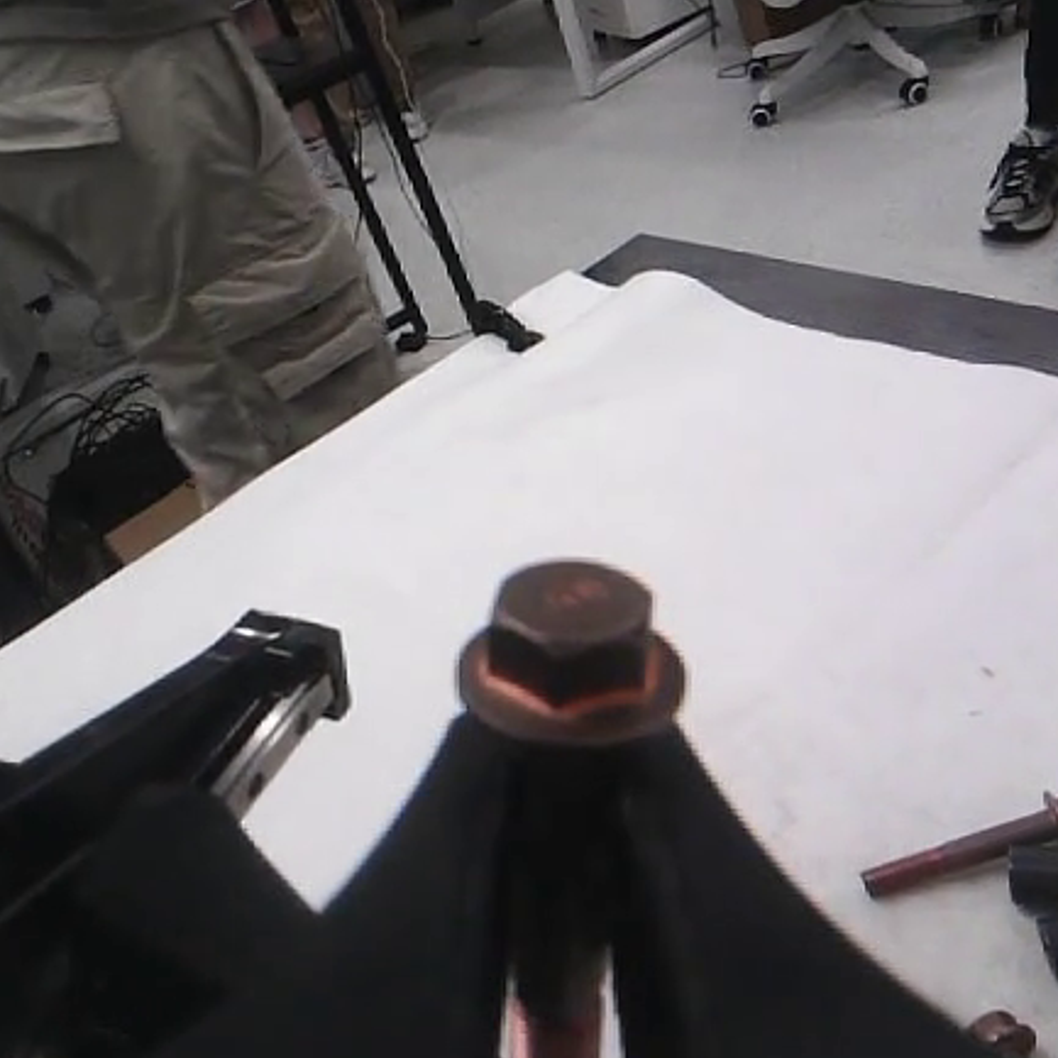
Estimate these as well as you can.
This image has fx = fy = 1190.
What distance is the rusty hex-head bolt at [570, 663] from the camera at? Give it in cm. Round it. Roughly 10 cm from the viewpoint.
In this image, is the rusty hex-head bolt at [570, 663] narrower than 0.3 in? no
